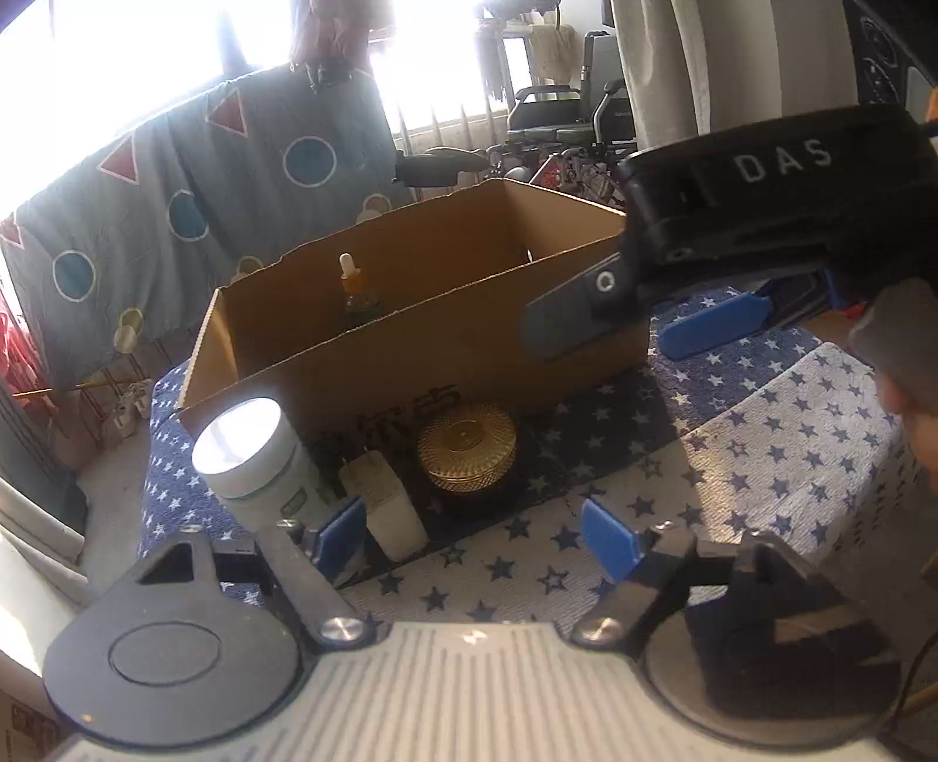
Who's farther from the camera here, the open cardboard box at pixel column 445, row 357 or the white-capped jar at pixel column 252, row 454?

the open cardboard box

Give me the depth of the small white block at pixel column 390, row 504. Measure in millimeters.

215mm

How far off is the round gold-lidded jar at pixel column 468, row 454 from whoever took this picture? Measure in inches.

9.4in

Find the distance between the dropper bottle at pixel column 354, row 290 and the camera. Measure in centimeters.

37.0cm

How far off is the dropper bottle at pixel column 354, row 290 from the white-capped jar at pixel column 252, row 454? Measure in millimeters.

226mm

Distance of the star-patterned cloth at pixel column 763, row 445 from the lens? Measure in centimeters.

23.6cm

